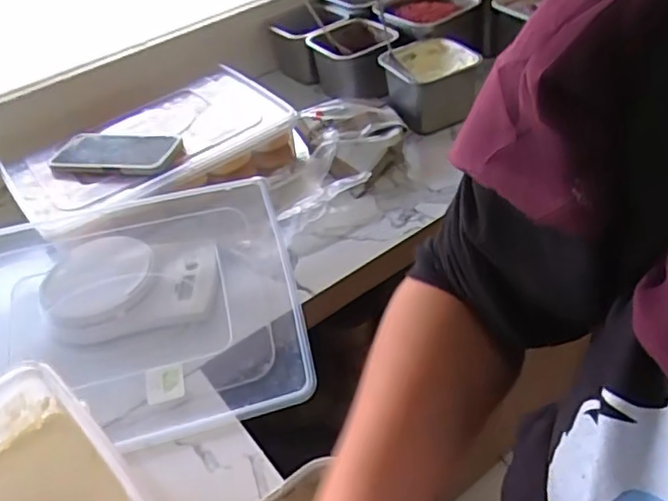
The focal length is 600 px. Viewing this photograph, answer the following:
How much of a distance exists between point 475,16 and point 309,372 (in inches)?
22.89

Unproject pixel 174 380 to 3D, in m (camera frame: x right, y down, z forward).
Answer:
(-0.152, 0.124, 0.576)

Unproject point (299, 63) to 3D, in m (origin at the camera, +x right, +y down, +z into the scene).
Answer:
(-0.055, -0.298, 0.960)

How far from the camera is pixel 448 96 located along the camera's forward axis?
2.617 feet

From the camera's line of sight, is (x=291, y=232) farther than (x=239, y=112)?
No

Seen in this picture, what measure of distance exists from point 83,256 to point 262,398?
0.28m

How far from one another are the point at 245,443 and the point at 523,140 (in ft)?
1.31

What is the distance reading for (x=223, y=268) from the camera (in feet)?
2.21

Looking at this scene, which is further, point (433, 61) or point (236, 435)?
point (433, 61)

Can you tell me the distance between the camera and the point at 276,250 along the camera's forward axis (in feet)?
2.34

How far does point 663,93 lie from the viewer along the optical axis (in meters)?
0.20

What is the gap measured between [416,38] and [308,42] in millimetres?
158

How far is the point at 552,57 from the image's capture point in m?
0.21

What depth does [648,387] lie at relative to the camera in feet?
0.69

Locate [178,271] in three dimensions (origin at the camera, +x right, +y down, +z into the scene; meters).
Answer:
(-0.174, 0.024, 0.677)

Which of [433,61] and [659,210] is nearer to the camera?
[659,210]

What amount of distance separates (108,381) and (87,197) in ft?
0.86

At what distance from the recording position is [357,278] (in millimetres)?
679

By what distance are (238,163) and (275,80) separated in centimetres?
30.2

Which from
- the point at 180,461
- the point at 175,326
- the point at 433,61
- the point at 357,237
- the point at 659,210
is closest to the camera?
the point at 659,210

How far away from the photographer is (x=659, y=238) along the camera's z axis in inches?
8.49

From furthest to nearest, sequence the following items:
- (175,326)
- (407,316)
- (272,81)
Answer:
(272,81)
(175,326)
(407,316)

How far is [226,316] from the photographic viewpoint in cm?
63.0
